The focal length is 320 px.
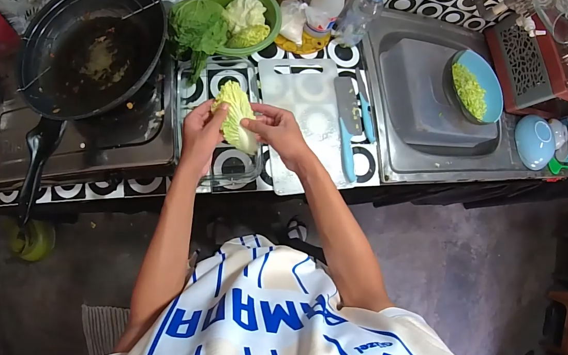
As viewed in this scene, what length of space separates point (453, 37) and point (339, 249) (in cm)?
84.5

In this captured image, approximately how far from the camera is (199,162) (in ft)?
1.635

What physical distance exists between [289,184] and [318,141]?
126 mm

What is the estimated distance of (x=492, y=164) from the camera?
86.0 cm

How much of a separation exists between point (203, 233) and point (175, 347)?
4.115 feet

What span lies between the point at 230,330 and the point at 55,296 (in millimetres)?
1527

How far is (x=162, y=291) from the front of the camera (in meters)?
0.406

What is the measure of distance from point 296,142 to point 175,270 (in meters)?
0.288

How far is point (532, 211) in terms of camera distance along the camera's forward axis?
1925 mm

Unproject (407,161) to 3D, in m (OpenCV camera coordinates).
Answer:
(0.325, -0.045, 0.789)

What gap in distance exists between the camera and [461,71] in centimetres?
75.7

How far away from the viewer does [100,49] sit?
532 millimetres

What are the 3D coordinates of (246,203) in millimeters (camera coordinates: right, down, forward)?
(-176, 121, 1489)

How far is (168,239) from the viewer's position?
1.453ft

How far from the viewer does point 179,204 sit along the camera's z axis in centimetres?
46.7

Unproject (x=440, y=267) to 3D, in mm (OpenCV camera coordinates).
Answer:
(961, 515, 1707)

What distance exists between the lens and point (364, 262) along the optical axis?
0.473 m

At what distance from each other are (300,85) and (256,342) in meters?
0.613
